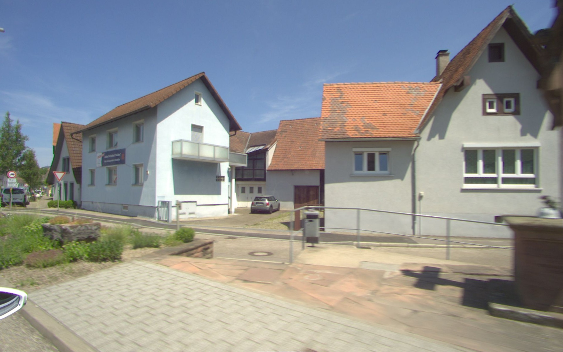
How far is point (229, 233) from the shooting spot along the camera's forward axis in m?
13.0

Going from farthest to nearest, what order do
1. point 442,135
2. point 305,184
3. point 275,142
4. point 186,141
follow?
point 275,142 > point 305,184 > point 186,141 > point 442,135

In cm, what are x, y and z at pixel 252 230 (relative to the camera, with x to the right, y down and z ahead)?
(-134, 220, 1338)

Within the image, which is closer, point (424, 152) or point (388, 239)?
point (388, 239)

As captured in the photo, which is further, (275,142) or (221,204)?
(275,142)

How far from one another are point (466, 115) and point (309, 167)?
573 inches

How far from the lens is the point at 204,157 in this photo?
1817 cm

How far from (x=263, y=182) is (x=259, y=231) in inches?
602

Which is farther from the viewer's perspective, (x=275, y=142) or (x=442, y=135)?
(x=275, y=142)

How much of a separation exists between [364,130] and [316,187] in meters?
13.3

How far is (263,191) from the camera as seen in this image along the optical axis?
93.7 ft

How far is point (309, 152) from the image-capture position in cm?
2730

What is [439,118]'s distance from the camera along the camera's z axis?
12607mm

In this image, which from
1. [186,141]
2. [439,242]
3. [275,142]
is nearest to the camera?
[439,242]

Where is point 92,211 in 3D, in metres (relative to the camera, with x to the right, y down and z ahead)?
(-14.30, 2.15, 21.79)

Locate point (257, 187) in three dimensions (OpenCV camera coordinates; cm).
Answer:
(-238, 55, 2863)

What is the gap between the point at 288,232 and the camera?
1282cm

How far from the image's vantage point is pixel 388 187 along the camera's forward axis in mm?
12754

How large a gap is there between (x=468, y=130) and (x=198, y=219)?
49.5ft

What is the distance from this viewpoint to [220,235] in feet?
41.2

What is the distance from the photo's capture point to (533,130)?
12067 millimetres

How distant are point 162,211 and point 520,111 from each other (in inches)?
719

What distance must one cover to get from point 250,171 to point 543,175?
24864mm
